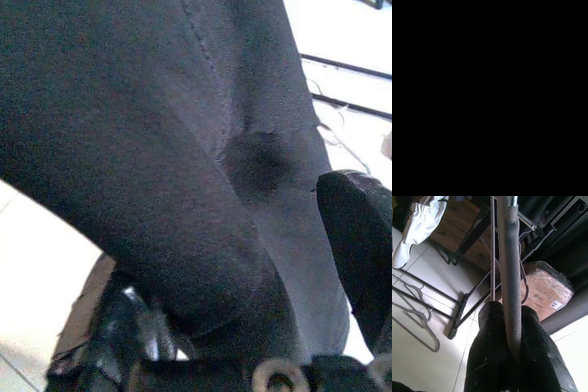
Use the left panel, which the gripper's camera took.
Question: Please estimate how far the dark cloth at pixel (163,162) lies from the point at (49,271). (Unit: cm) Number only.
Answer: 90.0

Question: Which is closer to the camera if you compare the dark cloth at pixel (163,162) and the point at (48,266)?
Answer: dark cloth at pixel (163,162)

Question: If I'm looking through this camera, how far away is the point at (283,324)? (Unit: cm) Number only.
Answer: 8.0

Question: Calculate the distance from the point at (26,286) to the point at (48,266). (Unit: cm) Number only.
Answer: 6.8

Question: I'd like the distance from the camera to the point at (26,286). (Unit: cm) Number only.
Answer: 85.6

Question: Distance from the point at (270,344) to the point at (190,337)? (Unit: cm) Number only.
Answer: 2.1

